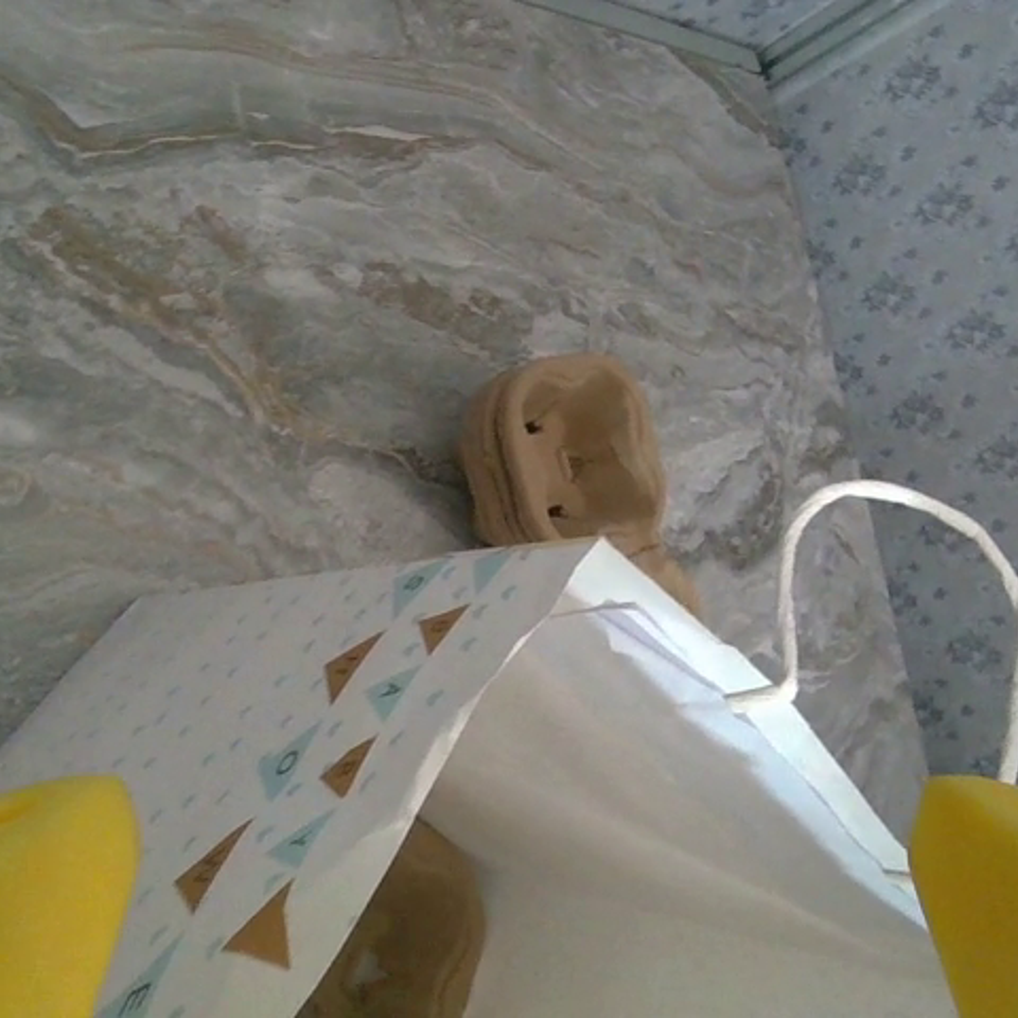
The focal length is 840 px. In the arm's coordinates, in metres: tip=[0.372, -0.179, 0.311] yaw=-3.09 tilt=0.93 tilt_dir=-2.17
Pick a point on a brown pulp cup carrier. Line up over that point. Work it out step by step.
Brown pulp cup carrier: pixel (558, 454)
Spot straight below the gripper: (264, 784)
Error right in the image ≈ 0.234 m
Error up in the image ≈ 0.156 m
Image right, in the arm's axes = (cos(yaw), sin(yaw)) = (cos(-3.09), sin(-3.09)) = (-0.999, -0.052)
Image up, in the arm's axes = (-sin(yaw), cos(yaw)) = (0.052, -0.999)
Move = error right × image right + error up × image up = 0.234 × (-0.999, -0.052) + 0.156 × (0.052, -0.999) = (-0.226, -0.168) m
New position = tip + move = (0.372, -0.179) + (-0.226, -0.168) = (0.146, -0.347) m
Distance to move = √((-0.226)² + (-0.168)²) = 0.282 m
Lined up before the move (within 0.02 m)? 0.282 ≥ 0.02, so no
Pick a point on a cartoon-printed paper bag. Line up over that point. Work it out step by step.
Cartoon-printed paper bag: pixel (677, 853)
Spot straight below the gripper: (264, 784)
Error right in the image ≈ 0.158 m
Error up in the image ≈ -0.031 m
Image right, in the arm's axes = (cos(yaw), sin(yaw)) = (cos(-3.09), sin(-3.09)) = (-0.999, -0.052)
Image up, in the arm's axes = (-sin(yaw), cos(yaw)) = (0.052, -0.999)
Move = error right × image right + error up × image up = 0.158 × (-0.999, -0.052) + (-0.031) × (0.052, -0.999) = (-0.159, 0.023) m
New position = tip + move = (0.372, -0.179) + (-0.159, 0.023) = (0.213, -0.156) m
Distance to move = √((-0.159)² + 0.023²) = 0.161 m
Lined up before the move (within 0.02 m)? 0.161 ≥ 0.02, so no
